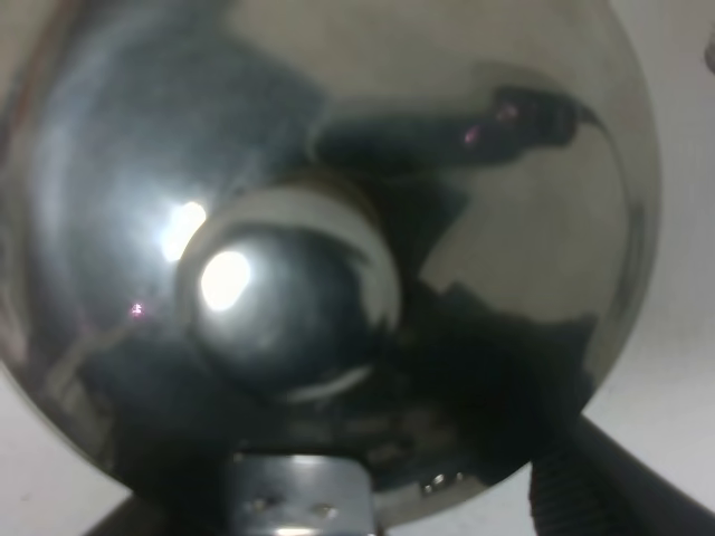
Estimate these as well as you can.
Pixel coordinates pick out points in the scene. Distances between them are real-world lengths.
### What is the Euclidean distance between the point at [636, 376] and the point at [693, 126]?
6.0 cm

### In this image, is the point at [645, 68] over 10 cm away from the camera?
yes

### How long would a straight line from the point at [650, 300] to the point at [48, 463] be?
15.7 cm

